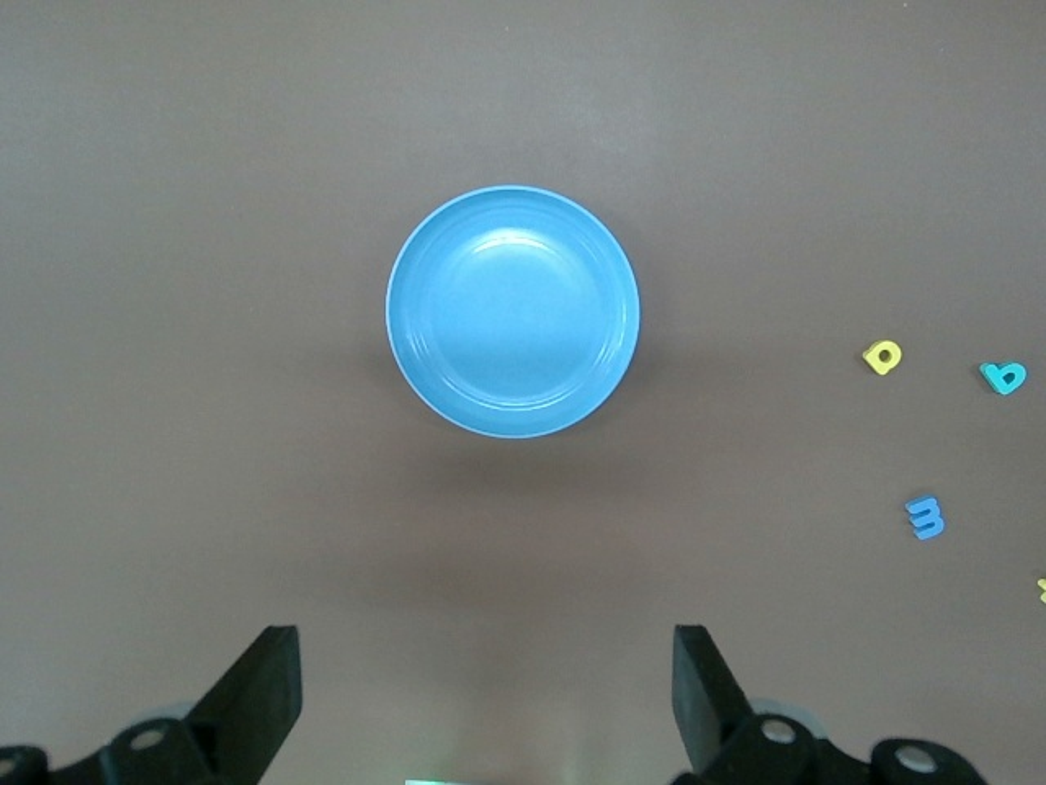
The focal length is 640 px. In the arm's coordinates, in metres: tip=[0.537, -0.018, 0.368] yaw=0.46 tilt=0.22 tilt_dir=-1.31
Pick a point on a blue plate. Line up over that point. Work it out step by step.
Blue plate: at (514, 301)
Going straight down, the gripper lands at: (533, 342)
Gap right in the image ≈ -0.015 m
Gap up in the image ≈ 0.033 m
Image right, in the arm's axes = (cos(yaw), sin(yaw)) = (cos(0.46), sin(0.46)) = (0.896, 0.444)
Image up, in the arm's axes = (-sin(yaw), cos(yaw)) = (-0.444, 0.896)
Move = gap right · image right + gap up · image up = -0.015 · (0.896, 0.444) + 0.033 · (-0.444, 0.896) = (-0.028, 0.023) m
New position = tip + move = (0.537, -0.018) + (-0.028, 0.023) = (0.509, 0.005) m
Distance to move = √((-0.028)² + 0.023²) = 0.036 m
Lined up before the move (within 0.02 m)? 0.036 ≥ 0.02, so no
